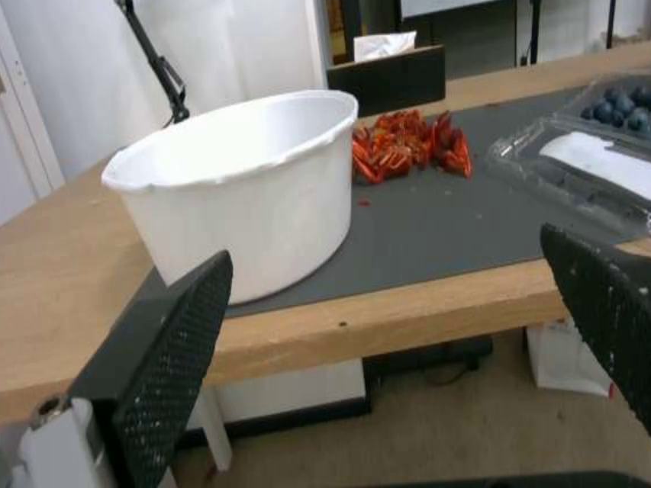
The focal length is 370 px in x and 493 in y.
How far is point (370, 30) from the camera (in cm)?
264.4
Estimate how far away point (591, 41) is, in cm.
277.8
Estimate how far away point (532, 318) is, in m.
0.267
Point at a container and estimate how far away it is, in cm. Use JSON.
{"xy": [247, 180], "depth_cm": 25.6}
